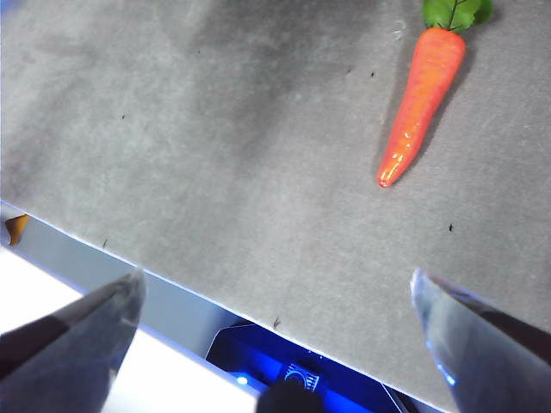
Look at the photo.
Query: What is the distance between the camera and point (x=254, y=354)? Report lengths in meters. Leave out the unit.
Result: 0.953
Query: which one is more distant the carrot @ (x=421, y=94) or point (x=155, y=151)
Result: point (x=155, y=151)
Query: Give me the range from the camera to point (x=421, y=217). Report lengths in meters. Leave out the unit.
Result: 0.318
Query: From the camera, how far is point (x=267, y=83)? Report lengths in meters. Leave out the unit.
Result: 0.415
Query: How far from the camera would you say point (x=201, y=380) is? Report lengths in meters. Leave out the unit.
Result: 0.344
